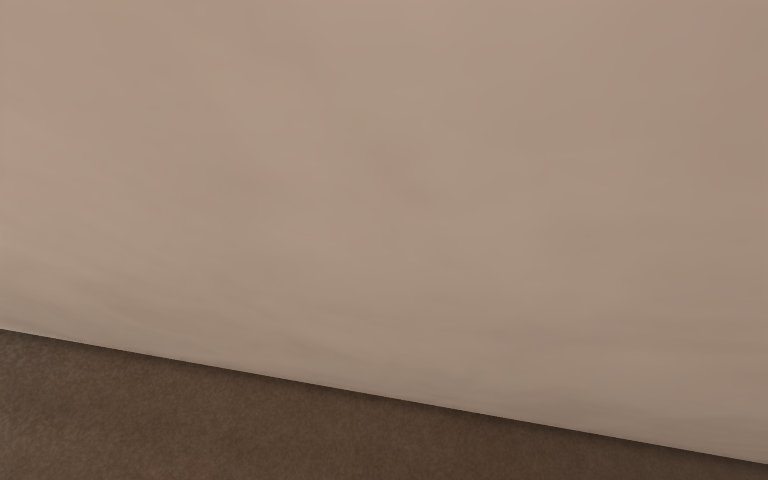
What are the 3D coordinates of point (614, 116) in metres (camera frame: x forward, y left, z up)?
(0.212, -0.133, 0.071)

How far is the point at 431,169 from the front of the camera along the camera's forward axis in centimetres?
27.1

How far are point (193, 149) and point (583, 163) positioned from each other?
289 mm

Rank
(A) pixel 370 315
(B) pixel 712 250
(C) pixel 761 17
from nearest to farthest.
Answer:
(C) pixel 761 17 < (B) pixel 712 250 < (A) pixel 370 315

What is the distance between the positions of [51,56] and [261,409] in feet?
3.703

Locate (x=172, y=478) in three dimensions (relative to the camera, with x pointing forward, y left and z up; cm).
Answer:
(104.0, 59.7, -67.4)

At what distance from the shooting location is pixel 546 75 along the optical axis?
19.7 cm

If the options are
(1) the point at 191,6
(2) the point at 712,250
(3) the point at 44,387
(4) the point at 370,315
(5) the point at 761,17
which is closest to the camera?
(5) the point at 761,17

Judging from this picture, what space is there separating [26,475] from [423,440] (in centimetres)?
111.7

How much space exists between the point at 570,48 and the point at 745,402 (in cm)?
80.9

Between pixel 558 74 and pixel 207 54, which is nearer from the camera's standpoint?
pixel 558 74

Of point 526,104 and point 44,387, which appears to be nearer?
point 526,104

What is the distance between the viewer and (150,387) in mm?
1153

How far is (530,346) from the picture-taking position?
1.866 feet

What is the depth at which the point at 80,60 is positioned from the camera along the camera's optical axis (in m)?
0.236

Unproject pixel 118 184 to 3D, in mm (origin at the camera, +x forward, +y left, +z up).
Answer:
(354, 255, 53)

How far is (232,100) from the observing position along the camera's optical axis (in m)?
0.245

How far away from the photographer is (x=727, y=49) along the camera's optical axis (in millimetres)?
173

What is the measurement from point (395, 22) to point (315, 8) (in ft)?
0.135

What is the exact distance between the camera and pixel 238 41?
0.208m

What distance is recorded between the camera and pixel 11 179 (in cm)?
37.7

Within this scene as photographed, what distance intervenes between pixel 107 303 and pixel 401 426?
0.868m

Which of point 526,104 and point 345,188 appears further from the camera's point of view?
point 345,188
